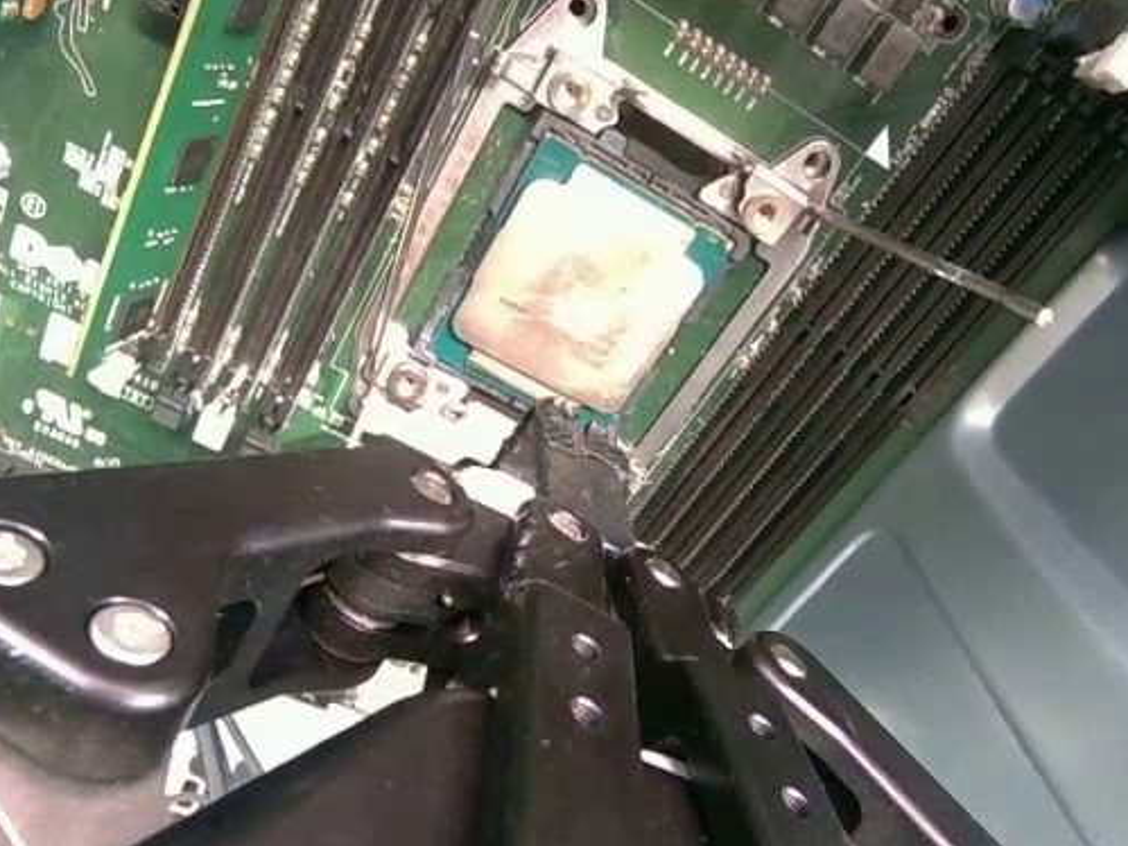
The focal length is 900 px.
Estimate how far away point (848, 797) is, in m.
0.105
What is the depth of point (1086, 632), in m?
0.156
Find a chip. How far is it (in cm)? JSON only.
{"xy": [593, 286], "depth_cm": 18.7}
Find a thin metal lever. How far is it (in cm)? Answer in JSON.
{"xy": [952, 274], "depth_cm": 18.8}
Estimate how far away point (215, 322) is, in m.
0.199
